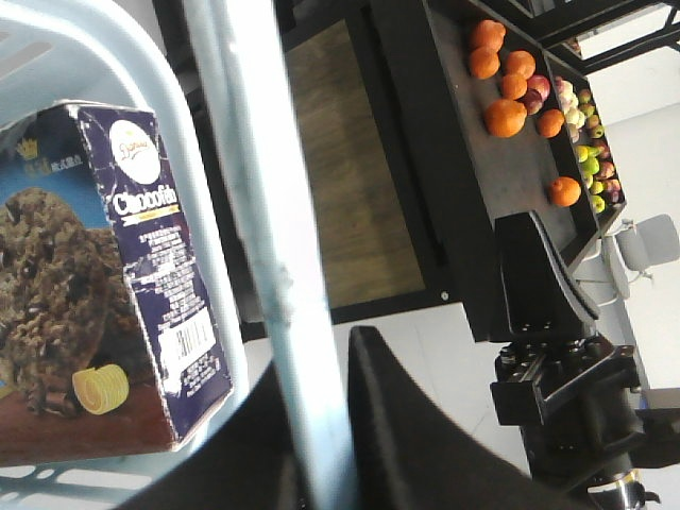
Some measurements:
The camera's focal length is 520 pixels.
Query: Depth order question: does pixel <180, 427> come after the basket handle at <250, 191> going away from the camera?
Result: Yes
Query: please estimate depth for pixel <427, 468>
Answer in a sentence.
Result: The estimated depth of pixel <427, 468> from the camera is 6.4 centimetres.
Query: what depth is pixel <543, 339> at
Answer in a sentence.
Result: Pixel <543, 339> lies at roughly 29.7 centimetres from the camera.
Query: Estimate how far from the lens pixel <276, 243> is. Answer in a sentence.
Result: The image puts pixel <276, 243> at a depth of 6.6 centimetres.
Query: camera to pixel <283, 82> distance pls
Answer in a sentence.
Result: By my estimate, pixel <283, 82> is 6.6 centimetres from the camera.
Query: Need depth of pixel <242, 425> from the camera. Answer in a sentence.
Result: The distance from the camera to pixel <242, 425> is 7.7 centimetres.
